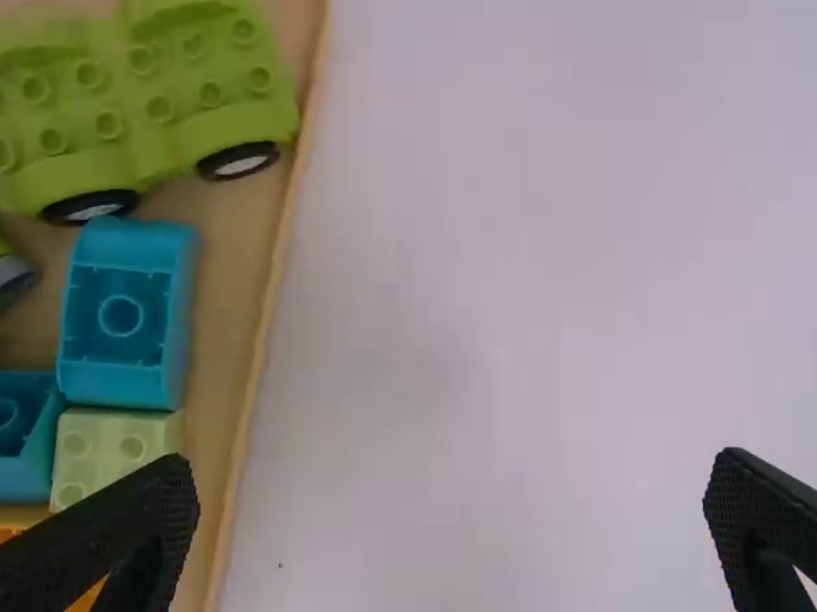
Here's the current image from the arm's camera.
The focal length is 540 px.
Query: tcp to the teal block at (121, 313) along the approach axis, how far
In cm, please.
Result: ~7.4 cm.
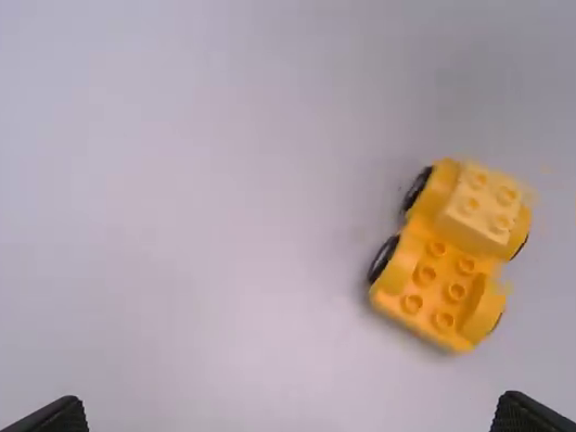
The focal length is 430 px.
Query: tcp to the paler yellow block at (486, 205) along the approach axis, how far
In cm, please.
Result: ~11.8 cm.
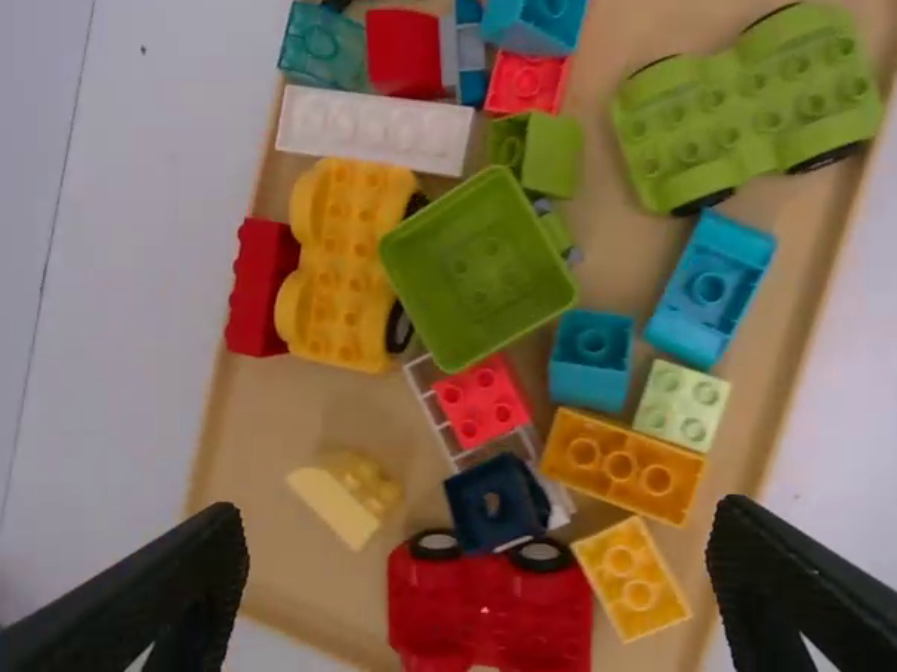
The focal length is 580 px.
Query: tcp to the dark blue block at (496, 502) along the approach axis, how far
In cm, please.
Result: ~12.0 cm.
